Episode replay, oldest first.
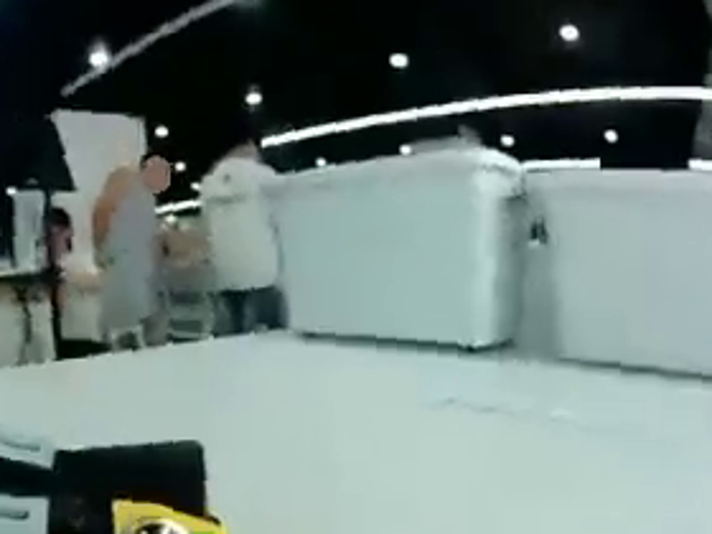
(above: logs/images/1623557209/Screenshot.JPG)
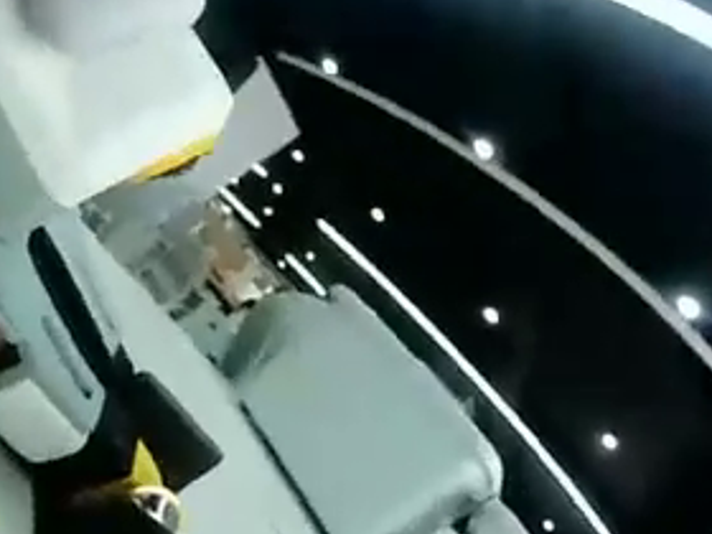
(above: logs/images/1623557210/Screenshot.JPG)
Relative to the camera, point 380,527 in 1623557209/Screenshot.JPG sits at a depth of 0.231 m.
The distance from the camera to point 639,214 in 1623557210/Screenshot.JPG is 2.837 m.
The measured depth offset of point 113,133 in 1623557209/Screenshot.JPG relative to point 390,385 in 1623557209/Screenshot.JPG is 3.845 m.
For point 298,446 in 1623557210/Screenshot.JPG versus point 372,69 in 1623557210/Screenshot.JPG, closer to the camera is point 298,446 in 1623557210/Screenshot.JPG.
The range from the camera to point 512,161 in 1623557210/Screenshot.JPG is 3.488 m.
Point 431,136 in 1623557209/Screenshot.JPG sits 5.206 m from the camera.
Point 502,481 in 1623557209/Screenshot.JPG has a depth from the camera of 0.292 m.
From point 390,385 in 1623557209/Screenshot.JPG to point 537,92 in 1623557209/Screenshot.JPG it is 4.824 m.
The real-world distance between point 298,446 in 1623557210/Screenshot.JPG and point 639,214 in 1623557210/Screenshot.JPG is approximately 2.749 m.
